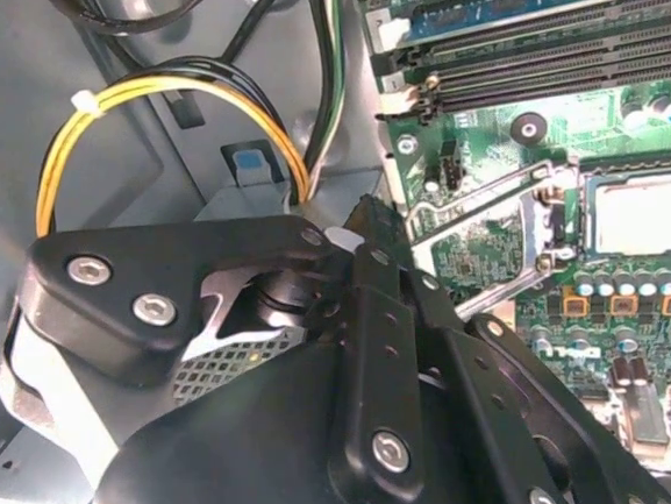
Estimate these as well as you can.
What's the camera's distance to the cpu at <649, 212>? Use millimetres. Just the number. -> 159
Under 400 mm from the camera, point <539, 186>? -> yes
Work out how far point <618, 48> is from the camera's viewpoint. Use millimetres. Just the number. -> 132
Range to point <392, 101>? Use millimetres. Just the number. -> 148
Which is nearer in depth, point <441, 180> or point <514, 40>? -> point <514, 40>
